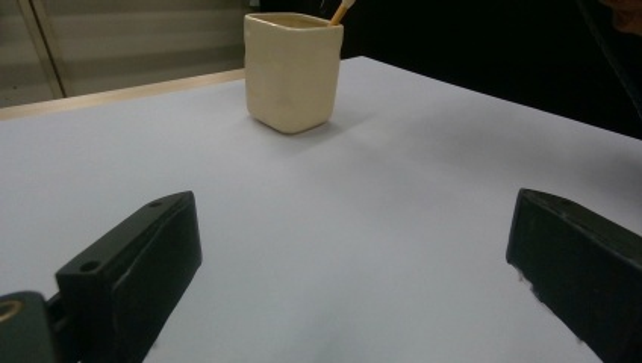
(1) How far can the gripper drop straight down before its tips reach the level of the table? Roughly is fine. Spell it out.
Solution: ten centimetres
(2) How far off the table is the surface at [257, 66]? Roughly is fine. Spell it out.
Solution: seven centimetres
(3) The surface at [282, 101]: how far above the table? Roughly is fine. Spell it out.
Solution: four centimetres
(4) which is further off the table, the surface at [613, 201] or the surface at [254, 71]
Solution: the surface at [254, 71]
